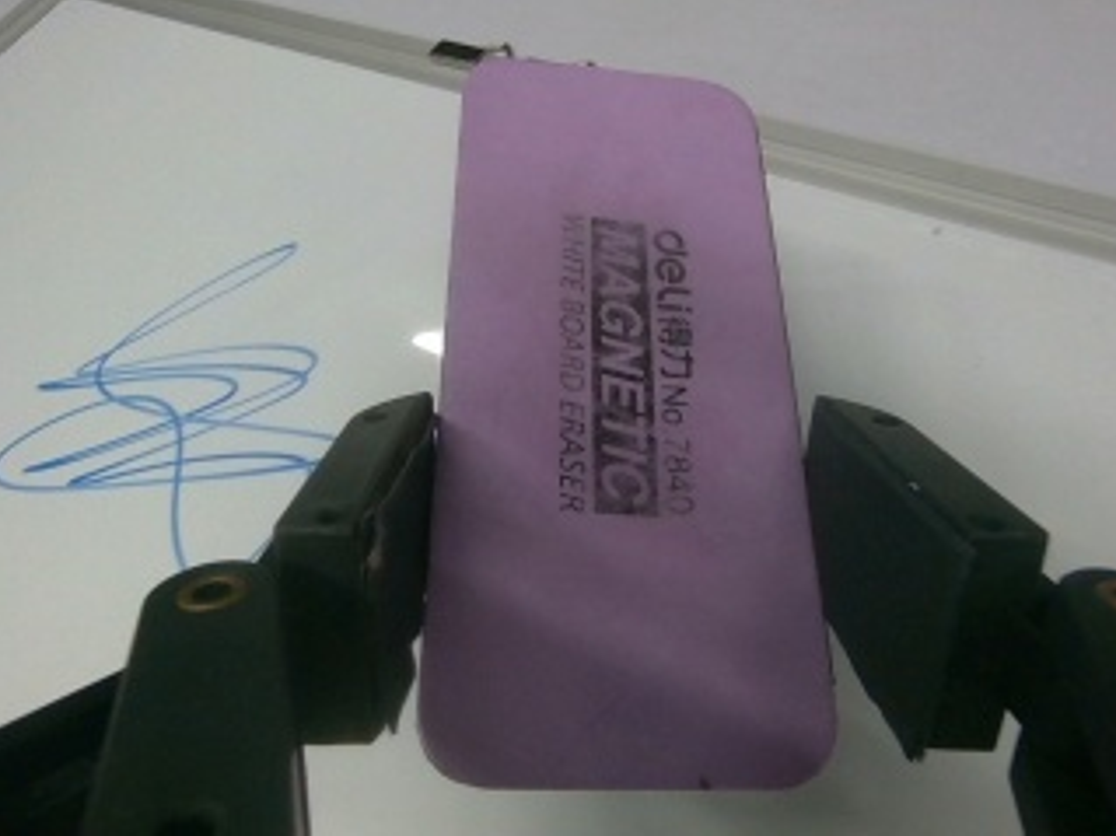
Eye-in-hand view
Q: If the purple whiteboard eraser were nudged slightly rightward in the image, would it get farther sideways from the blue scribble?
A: yes
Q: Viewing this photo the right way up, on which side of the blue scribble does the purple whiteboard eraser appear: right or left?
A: right
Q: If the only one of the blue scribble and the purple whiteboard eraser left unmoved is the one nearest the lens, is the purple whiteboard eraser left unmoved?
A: yes
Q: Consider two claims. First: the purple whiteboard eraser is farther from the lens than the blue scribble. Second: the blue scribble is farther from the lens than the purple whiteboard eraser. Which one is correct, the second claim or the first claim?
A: the second claim
